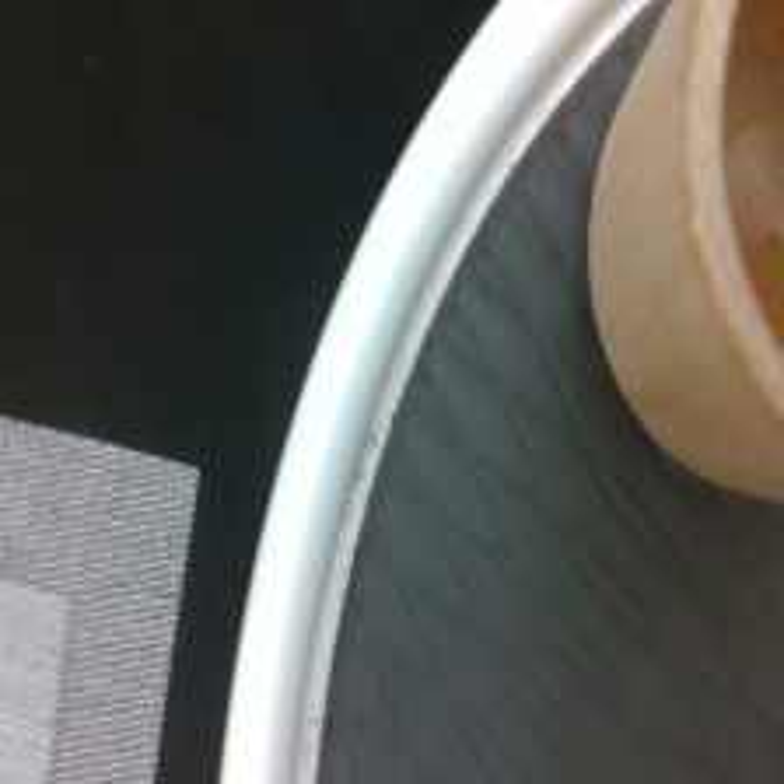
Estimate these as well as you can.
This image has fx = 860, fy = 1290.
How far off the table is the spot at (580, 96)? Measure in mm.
175 millimetres
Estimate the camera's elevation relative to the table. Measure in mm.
339 millimetres
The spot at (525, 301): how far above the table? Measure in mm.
173 millimetres
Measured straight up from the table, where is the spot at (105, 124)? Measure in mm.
0 millimetres
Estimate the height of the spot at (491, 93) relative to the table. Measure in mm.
181 millimetres
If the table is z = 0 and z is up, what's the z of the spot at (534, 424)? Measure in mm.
172 millimetres
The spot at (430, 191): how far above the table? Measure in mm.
182 millimetres
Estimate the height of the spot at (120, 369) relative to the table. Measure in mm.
0 millimetres
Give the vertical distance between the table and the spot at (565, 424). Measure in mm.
172 millimetres
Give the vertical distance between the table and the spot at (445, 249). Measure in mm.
178 millimetres
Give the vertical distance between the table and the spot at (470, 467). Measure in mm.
173 millimetres
